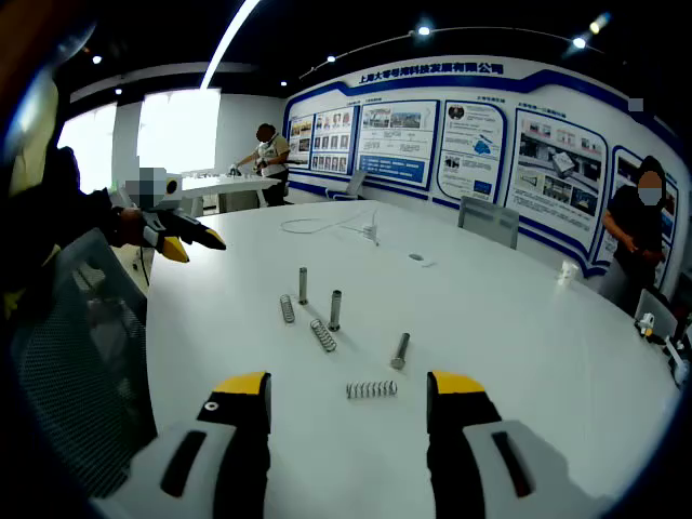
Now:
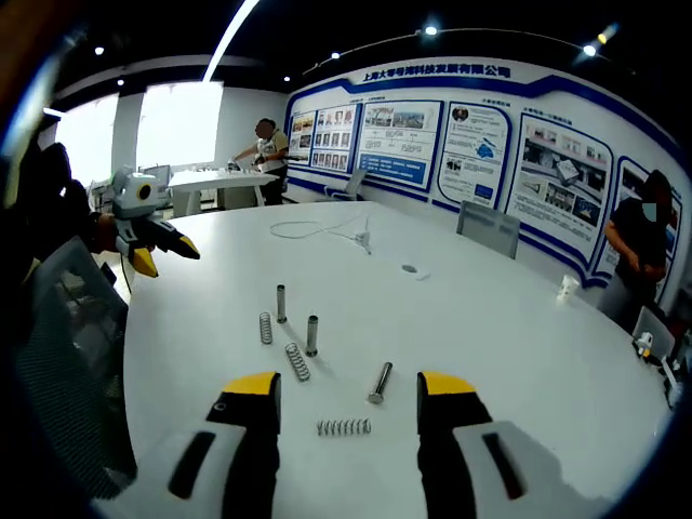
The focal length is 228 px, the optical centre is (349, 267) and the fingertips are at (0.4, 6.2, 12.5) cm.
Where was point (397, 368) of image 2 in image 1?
[413, 339]
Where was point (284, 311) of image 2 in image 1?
[306, 294]
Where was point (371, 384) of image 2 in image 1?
[392, 351]
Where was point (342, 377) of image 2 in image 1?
[364, 348]
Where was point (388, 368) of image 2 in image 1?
[406, 338]
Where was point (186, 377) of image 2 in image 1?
[213, 356]
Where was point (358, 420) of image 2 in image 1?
[384, 382]
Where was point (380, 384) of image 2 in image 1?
[400, 351]
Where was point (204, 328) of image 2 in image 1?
[227, 313]
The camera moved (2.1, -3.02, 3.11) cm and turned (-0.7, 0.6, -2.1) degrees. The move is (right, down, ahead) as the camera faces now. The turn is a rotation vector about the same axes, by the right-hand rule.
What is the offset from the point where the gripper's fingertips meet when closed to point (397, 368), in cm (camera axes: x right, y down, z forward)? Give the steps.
Match in image 1: (413, 339)
Lens distortion: too large to triangulate
Estimated depth: about 26.8 cm
Right of the camera: about 6.1 cm
Down from the camera: about 12.9 cm
Offset = (right, down, depth) - fingertips = (6.1, 12.9, 26.8) - (0.4, 6.2, 12.5) = (5.7, 6.7, 14.3) cm
Between the fingers? no
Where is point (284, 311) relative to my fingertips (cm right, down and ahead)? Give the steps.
Match in image 1: (306, 294)
Lens distortion: too large to triangulate
Estimated depth: about 31.6 cm
Right of the camera: about -9.4 cm
Down from the camera: about 6.4 cm
Offset = (right, down, depth) - fingertips = (-9.4, 6.4, 31.6) - (0.4, 6.2, 12.5) = (-9.8, 0.2, 19.1) cm
Between the fingers? no
